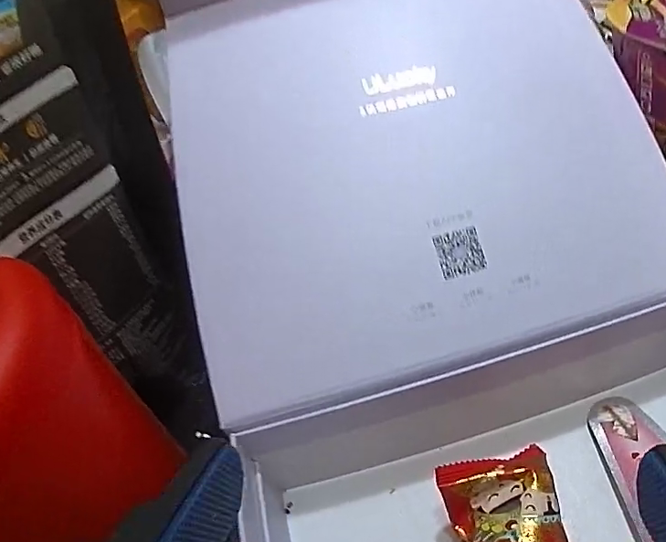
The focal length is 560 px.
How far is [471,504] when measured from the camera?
0.649 feet

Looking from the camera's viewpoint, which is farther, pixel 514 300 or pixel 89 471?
pixel 514 300

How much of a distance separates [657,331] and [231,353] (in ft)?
0.607

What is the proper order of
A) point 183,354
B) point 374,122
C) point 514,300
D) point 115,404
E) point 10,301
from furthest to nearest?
1. point 183,354
2. point 374,122
3. point 514,300
4. point 115,404
5. point 10,301

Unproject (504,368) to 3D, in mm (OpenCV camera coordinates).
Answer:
(68, 39, 215)

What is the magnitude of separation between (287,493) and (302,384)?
0.067 m

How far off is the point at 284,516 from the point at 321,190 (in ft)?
0.477

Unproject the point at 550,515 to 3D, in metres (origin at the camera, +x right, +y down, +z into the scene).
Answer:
(0.079, 0.093, 0.185)

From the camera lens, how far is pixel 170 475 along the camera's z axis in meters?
0.213

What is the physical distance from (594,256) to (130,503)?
8.21 inches

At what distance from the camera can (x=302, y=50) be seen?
0.861 feet

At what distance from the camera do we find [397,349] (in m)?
0.215

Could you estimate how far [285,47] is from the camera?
0.868 feet

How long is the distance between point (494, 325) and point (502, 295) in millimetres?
13

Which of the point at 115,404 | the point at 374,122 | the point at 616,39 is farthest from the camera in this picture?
the point at 616,39

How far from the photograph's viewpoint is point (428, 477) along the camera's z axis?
0.238m

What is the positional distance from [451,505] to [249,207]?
14.8 centimetres

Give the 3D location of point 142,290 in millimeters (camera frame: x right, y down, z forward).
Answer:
(-92, 9, 260)

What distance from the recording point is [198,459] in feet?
0.344

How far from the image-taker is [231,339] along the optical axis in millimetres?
224

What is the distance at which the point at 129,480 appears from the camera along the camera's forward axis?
18.5 centimetres

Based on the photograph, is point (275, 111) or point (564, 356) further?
point (275, 111)
